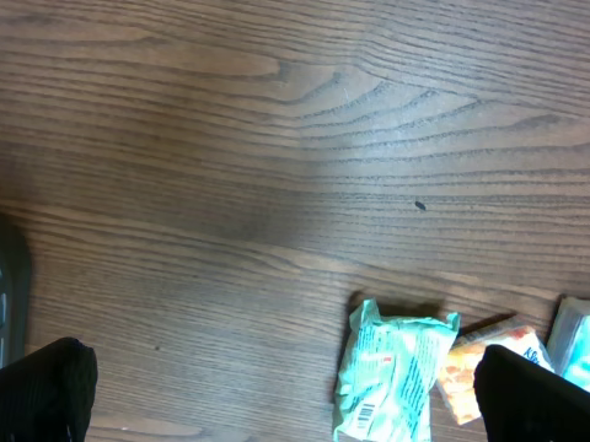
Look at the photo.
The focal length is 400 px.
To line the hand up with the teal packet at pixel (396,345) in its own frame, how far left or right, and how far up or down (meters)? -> right: 0.078 m, down: 0.121 m
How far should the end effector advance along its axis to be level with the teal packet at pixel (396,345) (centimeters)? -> 13.4 cm
